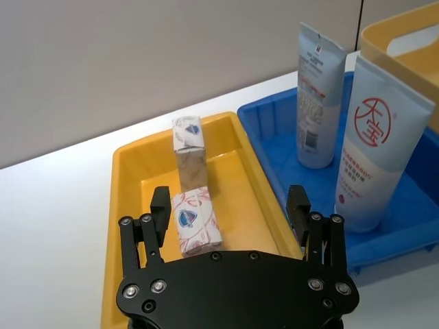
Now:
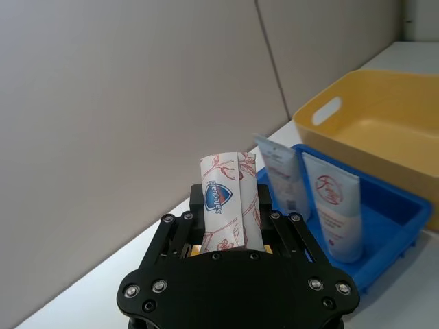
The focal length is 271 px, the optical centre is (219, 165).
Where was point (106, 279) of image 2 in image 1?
[84, 154]
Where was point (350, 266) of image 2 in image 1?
[354, 236]
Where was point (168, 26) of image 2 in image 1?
out of view
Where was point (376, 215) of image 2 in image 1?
[417, 190]
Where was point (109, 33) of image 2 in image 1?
out of view
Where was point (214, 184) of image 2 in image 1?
out of view
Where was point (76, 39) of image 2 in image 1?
out of view
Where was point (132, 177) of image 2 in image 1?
[136, 47]
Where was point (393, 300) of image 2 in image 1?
[391, 292]
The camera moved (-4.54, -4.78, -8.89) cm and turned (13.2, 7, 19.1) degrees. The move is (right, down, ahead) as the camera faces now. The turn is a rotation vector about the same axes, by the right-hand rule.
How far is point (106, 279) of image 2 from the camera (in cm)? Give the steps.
Same point in image 1: (84, 154)
Lens distortion: small
With the camera's turn undone = (84, 154) rotated by (-13.2, -7, -19.1) degrees = (49, 274)
Shift in x = 49 - 106 = -57 px
Pixels from centre = 49 - 219 = -170 px
Depth = (focal length * move right - pixels from centre * move ahead) / shift = (271 * (-4.54) - (-170) * (-8.89)) / (-57) = (-1230.34 - 1511.3) / (-57) = -2741.64 / (-57) = 48.1 cm
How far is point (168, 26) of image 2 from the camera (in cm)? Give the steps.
Same point in image 1: out of view, so can't triangulate
Depth: about 40.9 cm
